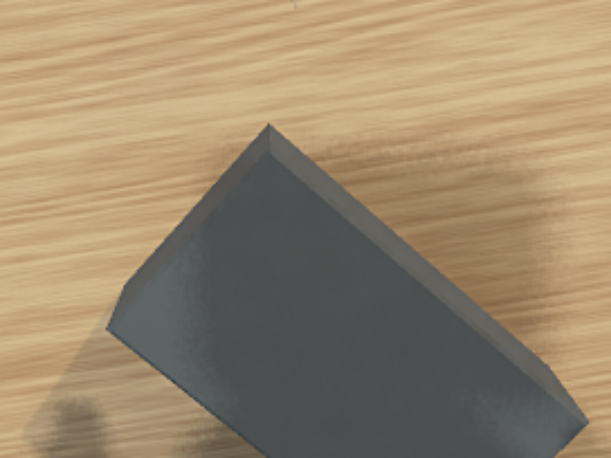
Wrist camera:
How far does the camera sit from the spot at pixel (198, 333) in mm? 148 millimeters
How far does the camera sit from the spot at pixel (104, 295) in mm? 170 millimeters
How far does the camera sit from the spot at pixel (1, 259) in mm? 167 millimeters
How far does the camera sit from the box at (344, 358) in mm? 150 millimeters
